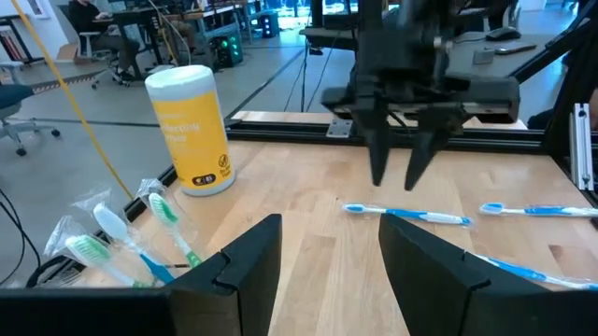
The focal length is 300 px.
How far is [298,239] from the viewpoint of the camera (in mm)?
451

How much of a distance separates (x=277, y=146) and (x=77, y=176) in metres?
2.366

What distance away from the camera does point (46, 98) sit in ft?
13.667

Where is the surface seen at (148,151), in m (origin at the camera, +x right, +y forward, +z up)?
(-1.329, 2.611, 0.168)

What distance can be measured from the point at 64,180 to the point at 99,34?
113.71 inches

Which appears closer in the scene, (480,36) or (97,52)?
(480,36)

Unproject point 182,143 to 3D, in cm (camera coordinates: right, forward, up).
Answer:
(-19.5, 49.7, 4.6)

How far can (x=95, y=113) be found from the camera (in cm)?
355.2

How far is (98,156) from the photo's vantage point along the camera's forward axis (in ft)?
8.566

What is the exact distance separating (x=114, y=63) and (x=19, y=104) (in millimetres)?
1970

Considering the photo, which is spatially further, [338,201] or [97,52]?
[97,52]

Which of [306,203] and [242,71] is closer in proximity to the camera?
[306,203]

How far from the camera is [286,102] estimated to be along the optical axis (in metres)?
3.213

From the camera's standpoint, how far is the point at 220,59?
4.776 m

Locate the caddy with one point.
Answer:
(113, 245)

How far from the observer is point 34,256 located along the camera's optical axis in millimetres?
1650

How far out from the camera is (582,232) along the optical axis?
1.364 ft

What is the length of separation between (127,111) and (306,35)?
3.120 meters
